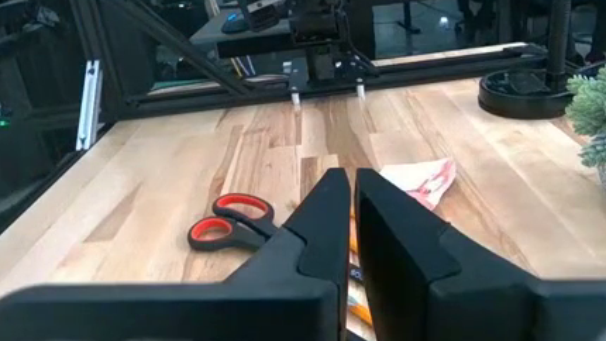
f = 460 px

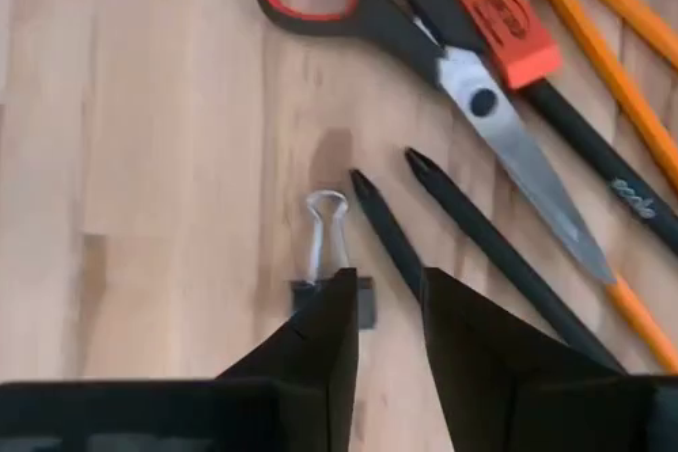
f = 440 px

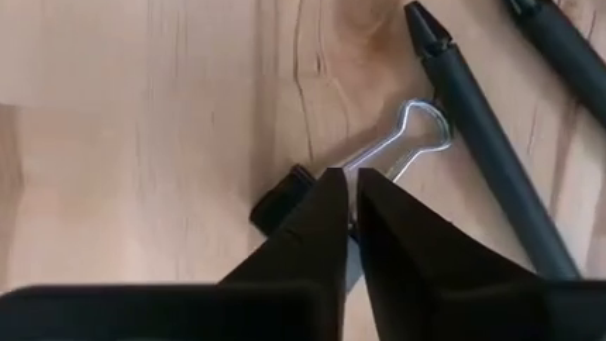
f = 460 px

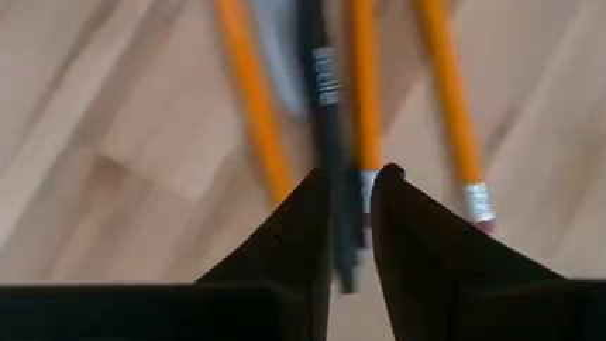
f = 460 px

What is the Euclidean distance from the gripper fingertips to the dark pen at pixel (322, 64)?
The distance separating the dark pen at pixel (322, 64) from the fingertips is 5.0 centimetres.
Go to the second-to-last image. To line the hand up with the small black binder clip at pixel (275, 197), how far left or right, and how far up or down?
Lining the jaws up with the small black binder clip at pixel (275, 197) requires a translation of 2.1 centimetres left and 1.1 centimetres down.
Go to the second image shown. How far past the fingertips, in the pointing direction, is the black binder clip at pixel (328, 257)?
For the fingertips to be even with the black binder clip at pixel (328, 257), the arm must advance 6.6 centimetres.
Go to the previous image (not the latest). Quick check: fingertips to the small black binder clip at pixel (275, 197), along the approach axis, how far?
Moving straight along its axis, the tool tip reaches the level of the small black binder clip at pixel (275, 197) after 1.4 centimetres.
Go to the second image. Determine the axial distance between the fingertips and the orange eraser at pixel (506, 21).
Projected onto the approach axis, the distance from the fingertips to the orange eraser at pixel (506, 21) comes to 7.7 centimetres.
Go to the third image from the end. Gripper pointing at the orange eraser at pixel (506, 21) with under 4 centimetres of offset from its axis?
Nope.
